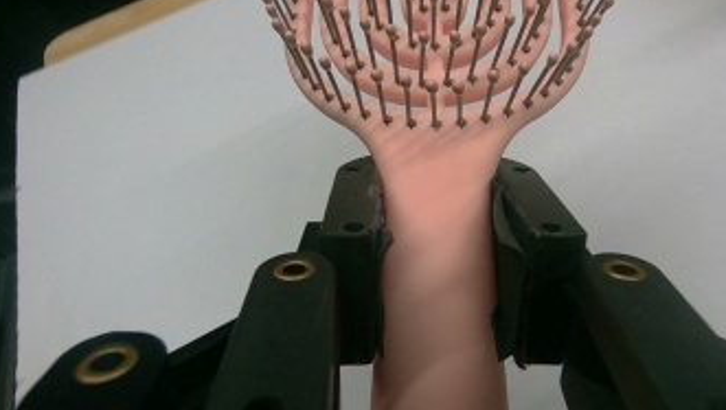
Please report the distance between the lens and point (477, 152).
Approx. 3.8 inches.
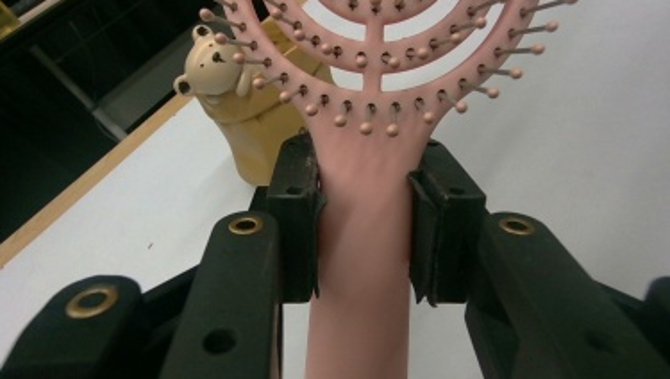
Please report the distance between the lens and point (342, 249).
Approx. 3.7 inches.
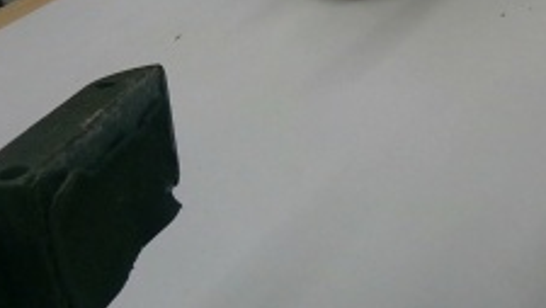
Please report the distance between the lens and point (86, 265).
Approx. 3.1 inches.
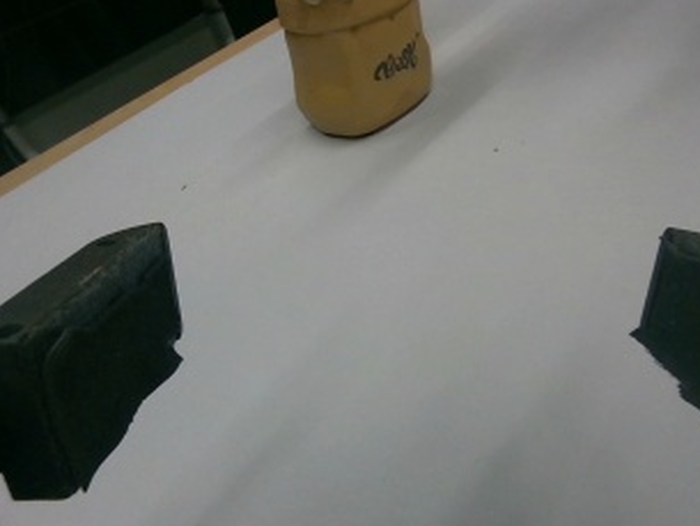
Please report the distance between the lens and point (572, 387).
Approx. 5.7 inches.
